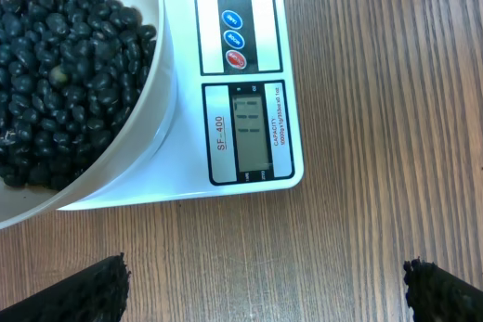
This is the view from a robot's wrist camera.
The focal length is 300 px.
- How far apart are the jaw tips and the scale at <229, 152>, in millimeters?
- Around 116 millimeters.
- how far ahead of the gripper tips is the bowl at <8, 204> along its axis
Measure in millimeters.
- Around 59 millimeters.
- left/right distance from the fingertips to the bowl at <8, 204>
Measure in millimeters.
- 137 millimeters left.
